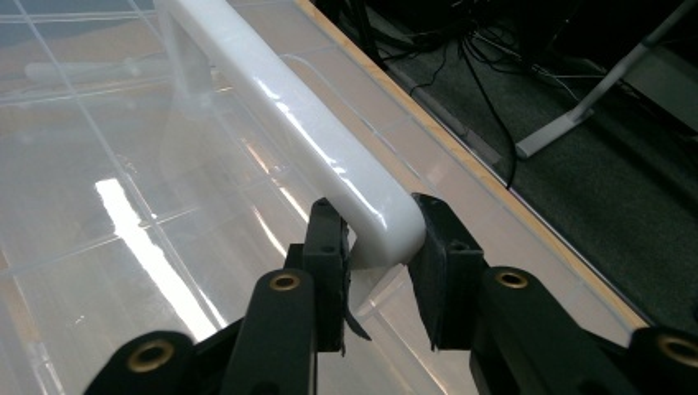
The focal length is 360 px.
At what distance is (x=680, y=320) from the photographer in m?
1.053

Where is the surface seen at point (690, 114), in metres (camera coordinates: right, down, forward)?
(1.114, -0.270, 1.160)

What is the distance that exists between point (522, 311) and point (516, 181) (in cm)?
128.7

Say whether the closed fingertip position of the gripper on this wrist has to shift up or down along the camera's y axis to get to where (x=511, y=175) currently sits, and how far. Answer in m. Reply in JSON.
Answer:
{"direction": "up", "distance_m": 0.083}

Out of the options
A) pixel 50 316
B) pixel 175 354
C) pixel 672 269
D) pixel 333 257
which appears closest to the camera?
pixel 175 354

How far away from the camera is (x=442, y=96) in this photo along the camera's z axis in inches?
54.81

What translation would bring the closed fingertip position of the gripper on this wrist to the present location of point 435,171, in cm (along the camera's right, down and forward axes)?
(7.4, -3.1, 22.7)

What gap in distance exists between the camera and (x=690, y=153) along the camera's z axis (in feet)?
4.674

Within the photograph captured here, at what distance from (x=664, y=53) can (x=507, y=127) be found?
1.621 ft

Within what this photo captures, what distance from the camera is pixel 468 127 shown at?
1327mm

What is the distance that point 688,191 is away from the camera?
4.360 feet

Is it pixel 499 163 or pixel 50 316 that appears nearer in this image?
pixel 50 316

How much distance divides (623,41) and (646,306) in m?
1.031

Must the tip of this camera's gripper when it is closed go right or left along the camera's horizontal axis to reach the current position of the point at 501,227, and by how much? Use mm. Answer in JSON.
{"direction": "right", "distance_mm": 128}

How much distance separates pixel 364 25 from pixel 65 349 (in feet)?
4.429

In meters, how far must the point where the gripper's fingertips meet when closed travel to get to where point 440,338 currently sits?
0.043

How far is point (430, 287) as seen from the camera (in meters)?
0.083

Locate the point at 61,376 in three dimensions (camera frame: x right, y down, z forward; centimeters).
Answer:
(-16.6, 10.4, 20.6)

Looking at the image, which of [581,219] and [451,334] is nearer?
[451,334]

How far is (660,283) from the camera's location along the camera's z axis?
1.105m

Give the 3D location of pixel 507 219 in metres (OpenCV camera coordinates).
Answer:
(0.145, 0.020, 0.325)

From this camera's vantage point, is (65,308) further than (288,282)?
Yes

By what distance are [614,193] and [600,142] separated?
0.238 m

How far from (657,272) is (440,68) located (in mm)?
1039

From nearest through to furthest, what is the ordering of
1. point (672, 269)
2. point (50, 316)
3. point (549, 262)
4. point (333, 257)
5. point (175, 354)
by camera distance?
point (175, 354) → point (333, 257) → point (50, 316) → point (549, 262) → point (672, 269)

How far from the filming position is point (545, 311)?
6.1 centimetres

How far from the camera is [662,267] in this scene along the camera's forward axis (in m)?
1.137
